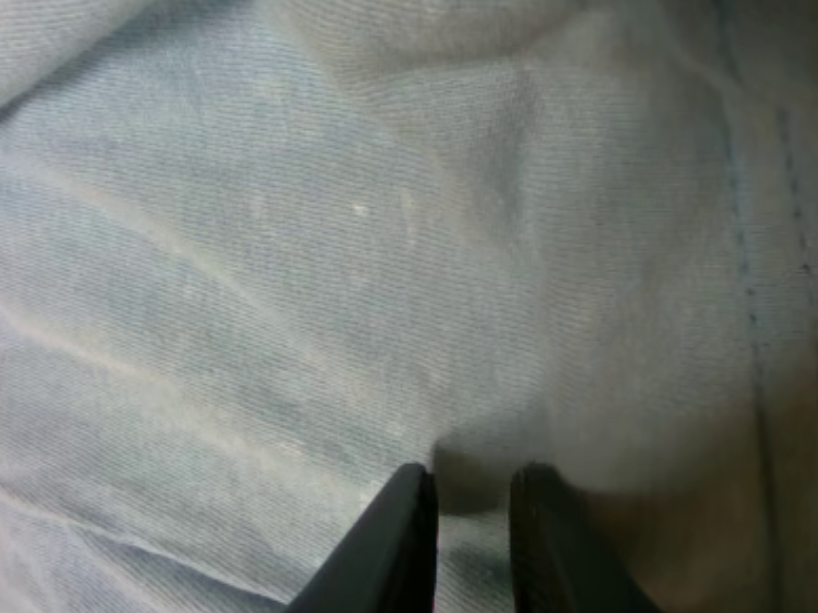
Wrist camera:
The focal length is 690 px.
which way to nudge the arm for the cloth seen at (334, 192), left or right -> left
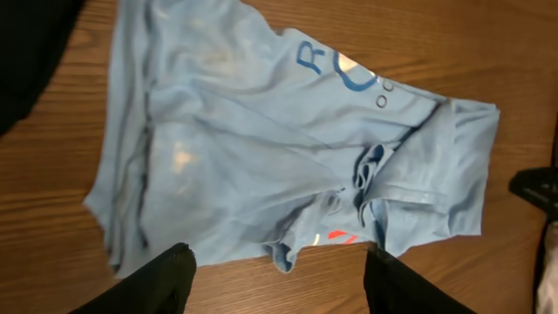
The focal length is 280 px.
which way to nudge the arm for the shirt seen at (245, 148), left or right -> left
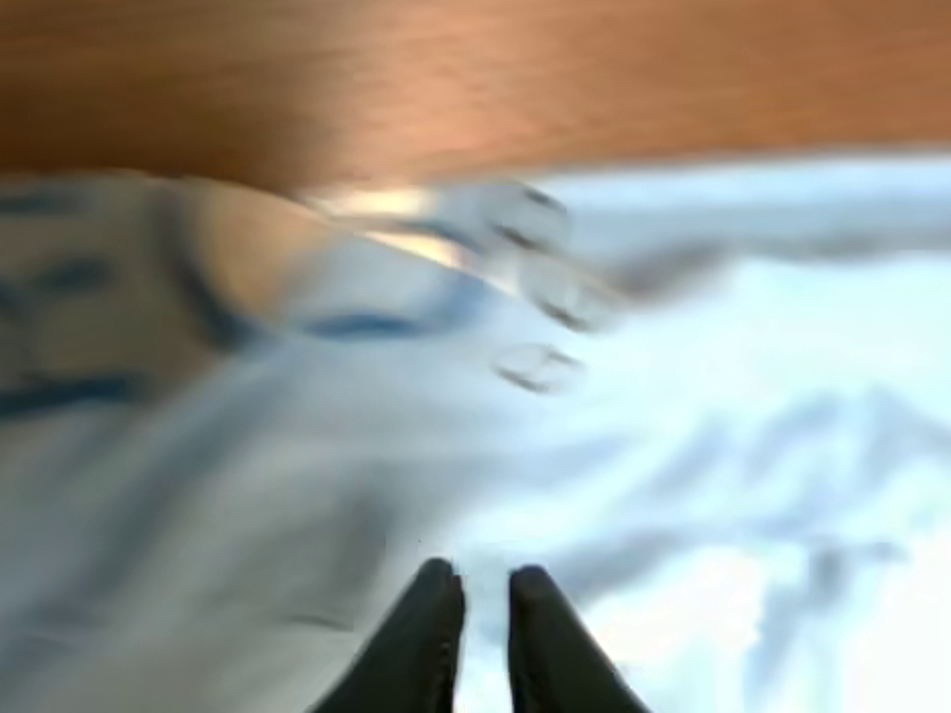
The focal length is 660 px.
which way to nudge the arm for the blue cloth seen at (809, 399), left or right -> right
